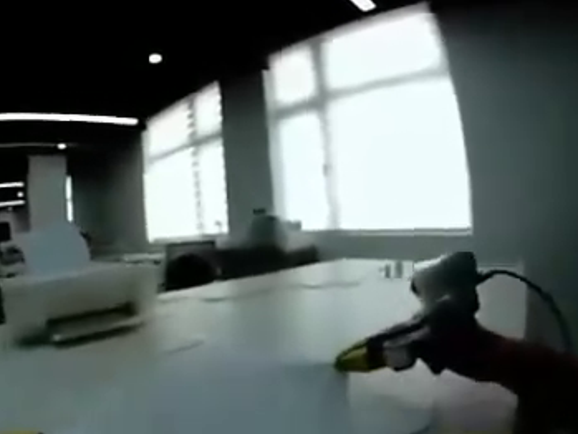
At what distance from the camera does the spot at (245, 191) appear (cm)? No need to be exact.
347cm

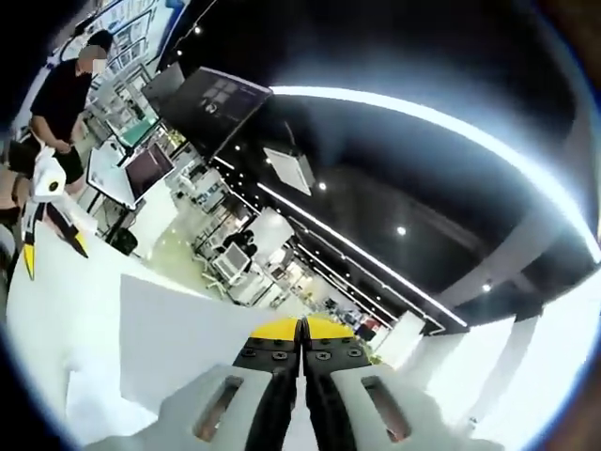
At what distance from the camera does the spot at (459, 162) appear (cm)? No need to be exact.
146cm

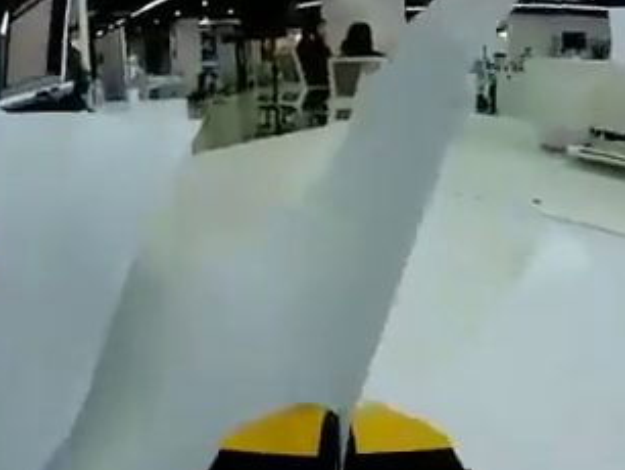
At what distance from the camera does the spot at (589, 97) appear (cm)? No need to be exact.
52cm

